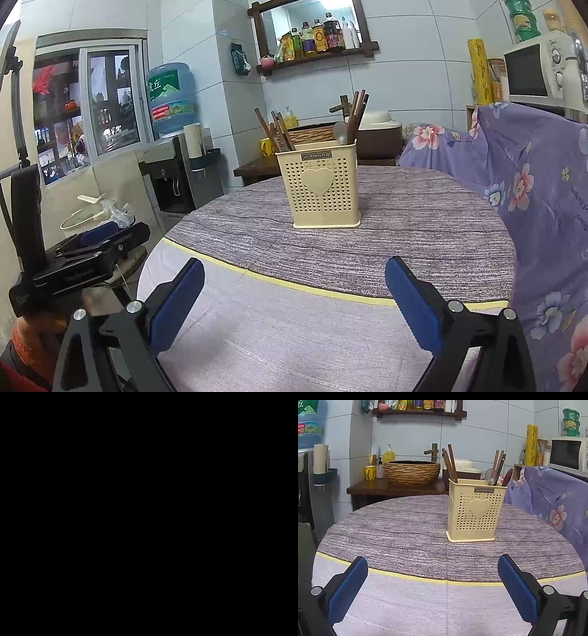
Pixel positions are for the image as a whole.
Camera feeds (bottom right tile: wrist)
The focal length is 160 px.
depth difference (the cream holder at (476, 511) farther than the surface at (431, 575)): 9cm
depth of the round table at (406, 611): 22cm
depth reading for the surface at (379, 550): 35cm
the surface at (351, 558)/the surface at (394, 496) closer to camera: The surface at (351, 558)
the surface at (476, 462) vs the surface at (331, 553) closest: The surface at (331, 553)
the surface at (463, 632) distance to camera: 19cm
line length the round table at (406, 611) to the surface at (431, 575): 10cm
